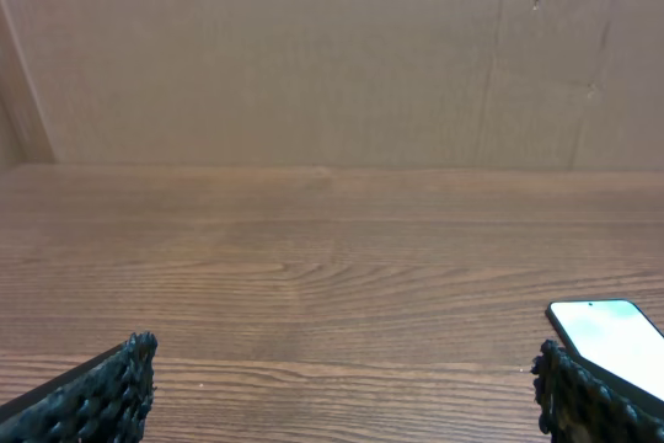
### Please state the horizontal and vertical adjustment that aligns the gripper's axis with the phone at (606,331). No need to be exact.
It's 20 cm right and 14 cm down in the gripper's frame.

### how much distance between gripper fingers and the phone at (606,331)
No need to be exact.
Something like 30 cm.

